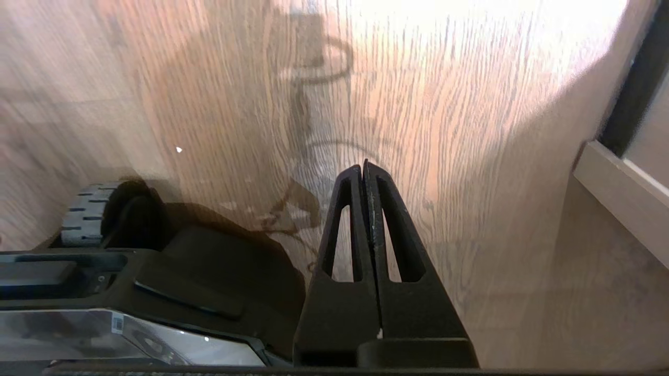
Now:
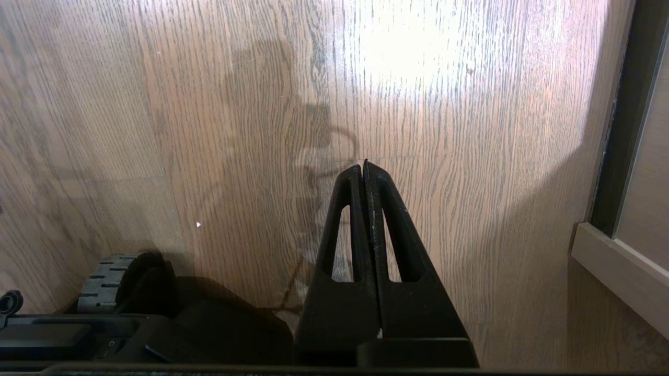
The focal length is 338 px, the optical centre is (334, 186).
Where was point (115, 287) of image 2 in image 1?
[98, 220]
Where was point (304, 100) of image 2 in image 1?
[286, 1]
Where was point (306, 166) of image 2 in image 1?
[293, 82]
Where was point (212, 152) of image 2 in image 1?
[183, 67]
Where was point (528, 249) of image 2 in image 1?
[529, 169]
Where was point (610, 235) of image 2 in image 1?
[620, 155]
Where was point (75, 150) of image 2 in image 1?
[19, 66]
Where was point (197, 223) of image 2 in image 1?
[178, 148]
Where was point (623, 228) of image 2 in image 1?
[636, 149]
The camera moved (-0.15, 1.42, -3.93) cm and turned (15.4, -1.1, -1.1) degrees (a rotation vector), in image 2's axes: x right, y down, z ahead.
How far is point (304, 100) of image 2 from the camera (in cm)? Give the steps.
In image 1: (286, 1)
Lens distortion: small
Corrected for the turn = (286, 1) rotated by (-15.4, 1.1, 1.1) degrees = (299, 106)
Disparity in y = 106 − 100 = 6 px, too small to triangulate
Depth by eye ≈ 45.4 cm
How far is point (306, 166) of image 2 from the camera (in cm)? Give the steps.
In image 1: (293, 82)
Lens distortion: small
Corrected for the turn = (293, 82) rotated by (-15.4, 1.1, 1.1) degrees = (302, 175)
Disparity in y = 175 − 166 = 9 px, too small to triangulate
Depth by eye ≈ 48.5 cm
